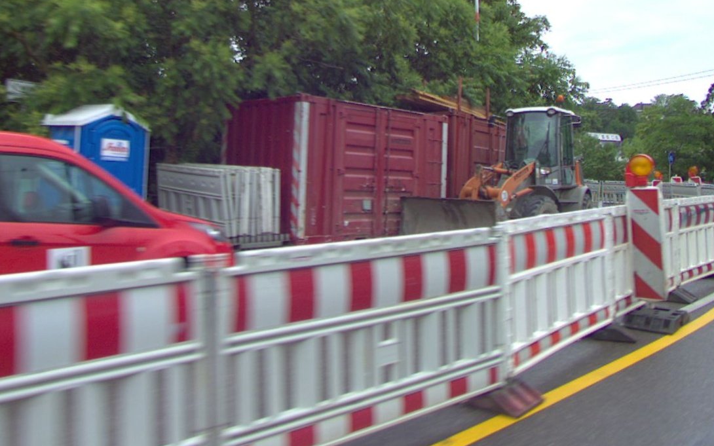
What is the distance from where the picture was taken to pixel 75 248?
503 cm

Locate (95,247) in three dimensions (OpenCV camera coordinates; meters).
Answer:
(-2.12, 0.20, 5.12)

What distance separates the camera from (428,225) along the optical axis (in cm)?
1231

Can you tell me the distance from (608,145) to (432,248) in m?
68.8

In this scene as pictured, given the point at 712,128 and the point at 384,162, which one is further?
the point at 712,128

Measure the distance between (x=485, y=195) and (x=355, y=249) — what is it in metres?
2.70

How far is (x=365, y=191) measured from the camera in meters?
11.6

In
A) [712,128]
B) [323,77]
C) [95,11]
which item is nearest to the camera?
[95,11]

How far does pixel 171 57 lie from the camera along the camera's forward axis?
10.1 metres

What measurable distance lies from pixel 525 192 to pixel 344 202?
145 inches

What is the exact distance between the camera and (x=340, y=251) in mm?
11136

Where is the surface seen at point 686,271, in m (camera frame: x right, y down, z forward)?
(3.73, 0.50, 8.11)

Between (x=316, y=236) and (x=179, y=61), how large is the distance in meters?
3.54

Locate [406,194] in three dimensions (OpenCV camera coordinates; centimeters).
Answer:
(87, -51, 1206)

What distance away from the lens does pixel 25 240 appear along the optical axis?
183 inches

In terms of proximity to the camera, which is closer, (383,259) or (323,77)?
(383,259)

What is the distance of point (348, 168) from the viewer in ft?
36.7

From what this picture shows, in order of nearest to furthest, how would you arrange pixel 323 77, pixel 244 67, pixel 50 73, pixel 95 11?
1. pixel 95 11
2. pixel 50 73
3. pixel 244 67
4. pixel 323 77

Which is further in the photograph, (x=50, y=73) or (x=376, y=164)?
(x=376, y=164)

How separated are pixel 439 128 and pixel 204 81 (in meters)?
5.20

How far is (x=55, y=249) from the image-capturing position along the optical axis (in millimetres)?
4932

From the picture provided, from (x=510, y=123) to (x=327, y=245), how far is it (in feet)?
16.3

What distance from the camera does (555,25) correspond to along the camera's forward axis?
2644 cm
